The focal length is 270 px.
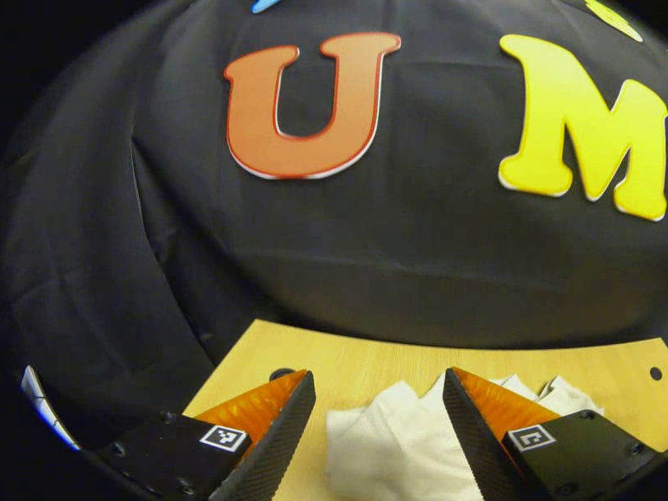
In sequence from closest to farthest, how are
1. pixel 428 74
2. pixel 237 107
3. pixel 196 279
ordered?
pixel 428 74 < pixel 237 107 < pixel 196 279

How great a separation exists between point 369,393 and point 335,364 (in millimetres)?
88

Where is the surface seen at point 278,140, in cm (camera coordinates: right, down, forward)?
(-8.7, -17.8, 34.8)

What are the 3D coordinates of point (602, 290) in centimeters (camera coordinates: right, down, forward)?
(45.7, 7.2, 27.3)

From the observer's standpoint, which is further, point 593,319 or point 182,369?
point 182,369

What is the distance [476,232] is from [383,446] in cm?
34.9

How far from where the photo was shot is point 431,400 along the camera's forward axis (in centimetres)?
30.9

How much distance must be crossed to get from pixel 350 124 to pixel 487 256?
279 mm

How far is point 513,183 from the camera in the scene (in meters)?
0.27

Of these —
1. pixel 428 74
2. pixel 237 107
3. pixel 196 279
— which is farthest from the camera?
pixel 196 279

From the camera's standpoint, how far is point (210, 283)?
0.56 m

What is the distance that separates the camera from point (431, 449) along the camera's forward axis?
22.8 centimetres

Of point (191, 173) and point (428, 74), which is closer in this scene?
point (428, 74)

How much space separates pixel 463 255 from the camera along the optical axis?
338 millimetres

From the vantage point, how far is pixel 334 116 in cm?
31.0

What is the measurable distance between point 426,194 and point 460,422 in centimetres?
29.6

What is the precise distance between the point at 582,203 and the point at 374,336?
0.43 m

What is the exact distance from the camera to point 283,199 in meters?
0.39

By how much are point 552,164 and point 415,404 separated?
1.388ft

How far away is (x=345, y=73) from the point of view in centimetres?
27.7

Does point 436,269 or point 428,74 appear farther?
point 436,269

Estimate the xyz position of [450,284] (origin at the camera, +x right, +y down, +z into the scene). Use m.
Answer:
(0.173, 0.058, 0.366)

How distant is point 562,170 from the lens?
232mm
